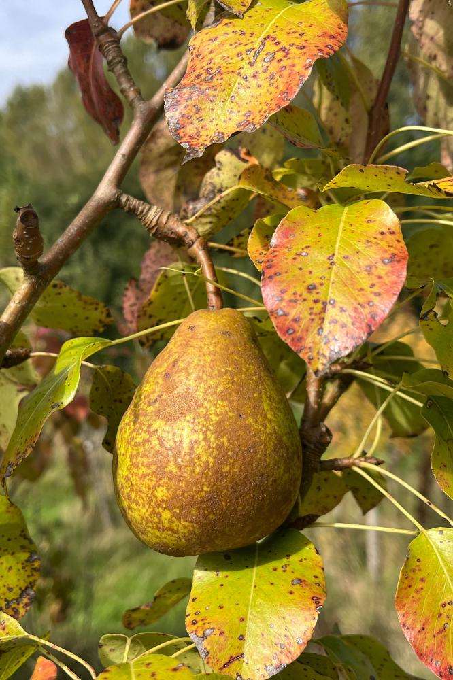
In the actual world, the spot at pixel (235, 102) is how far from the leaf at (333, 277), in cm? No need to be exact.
8 cm.
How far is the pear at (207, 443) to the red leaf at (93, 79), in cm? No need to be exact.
23 cm.
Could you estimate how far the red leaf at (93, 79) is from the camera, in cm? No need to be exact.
53 cm.
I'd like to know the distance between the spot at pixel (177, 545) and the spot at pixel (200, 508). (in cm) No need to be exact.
2 cm.
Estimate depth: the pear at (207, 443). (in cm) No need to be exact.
39 cm.
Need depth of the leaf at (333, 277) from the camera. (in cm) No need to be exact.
36 cm.
